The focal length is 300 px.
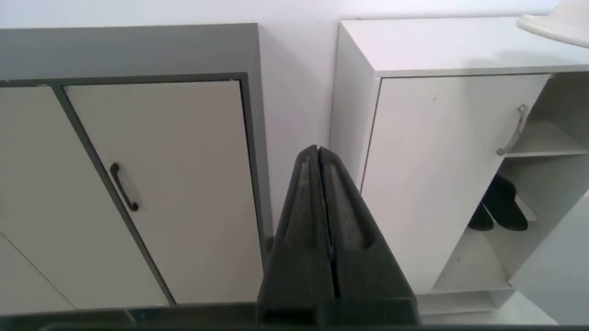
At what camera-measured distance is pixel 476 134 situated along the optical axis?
46.3cm

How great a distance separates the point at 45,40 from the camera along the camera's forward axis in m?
0.505

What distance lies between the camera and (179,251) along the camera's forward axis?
0.620 meters

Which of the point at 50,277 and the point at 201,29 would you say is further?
the point at 50,277

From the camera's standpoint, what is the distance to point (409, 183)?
0.520 metres

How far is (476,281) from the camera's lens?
32.31 inches

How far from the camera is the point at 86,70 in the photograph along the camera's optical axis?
398 mm

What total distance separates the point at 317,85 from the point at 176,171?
0.373 meters

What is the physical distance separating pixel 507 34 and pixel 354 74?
275 millimetres

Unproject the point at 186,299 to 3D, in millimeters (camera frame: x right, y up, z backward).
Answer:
(-262, -322, -756)

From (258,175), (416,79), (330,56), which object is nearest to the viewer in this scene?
(416,79)

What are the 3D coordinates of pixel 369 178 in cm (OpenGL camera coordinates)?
(12.8, -1.5, -50.4)

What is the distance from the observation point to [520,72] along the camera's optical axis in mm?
396

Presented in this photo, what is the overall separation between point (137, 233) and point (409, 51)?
0.564 meters

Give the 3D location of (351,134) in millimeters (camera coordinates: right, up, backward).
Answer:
(105, 62, -540)

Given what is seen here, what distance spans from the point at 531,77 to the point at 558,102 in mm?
361

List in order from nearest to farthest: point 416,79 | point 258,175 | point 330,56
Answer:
point 416,79 → point 258,175 → point 330,56

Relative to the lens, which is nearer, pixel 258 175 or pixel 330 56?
pixel 258 175

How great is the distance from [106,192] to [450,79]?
21.76 inches

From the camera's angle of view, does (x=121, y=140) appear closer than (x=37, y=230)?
Yes

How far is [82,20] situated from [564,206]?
3.424 ft

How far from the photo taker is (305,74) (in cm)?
67.2

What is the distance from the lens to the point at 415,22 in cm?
57.5
